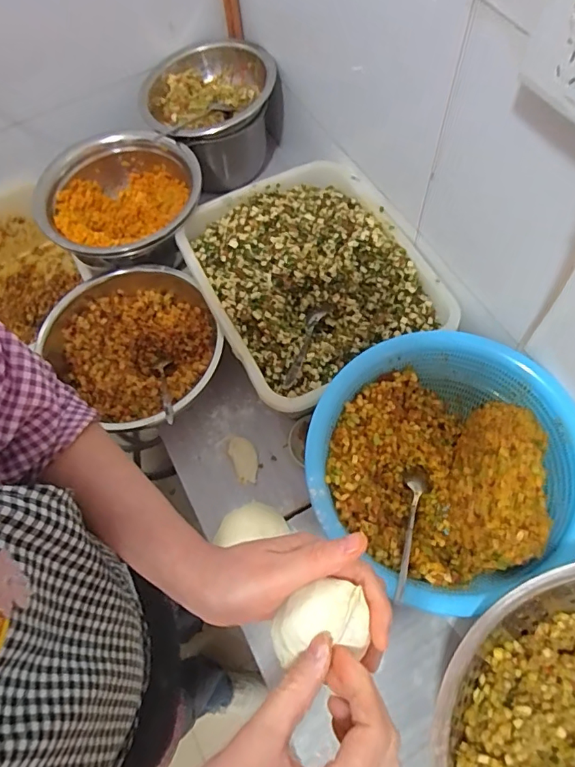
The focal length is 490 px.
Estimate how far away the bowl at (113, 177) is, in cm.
83.2
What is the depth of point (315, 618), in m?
0.28
